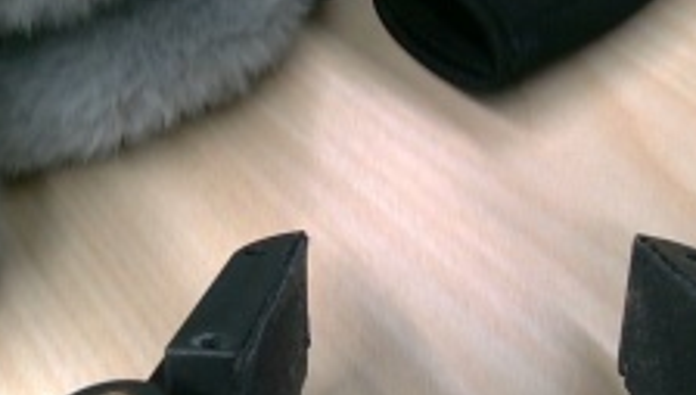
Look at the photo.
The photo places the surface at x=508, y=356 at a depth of 11.3 cm.
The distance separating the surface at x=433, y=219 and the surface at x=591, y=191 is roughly 3.1 cm.
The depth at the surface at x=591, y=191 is 12.8 cm.
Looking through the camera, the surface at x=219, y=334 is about 6.9 cm away.
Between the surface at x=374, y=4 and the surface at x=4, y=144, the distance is 8.2 cm.
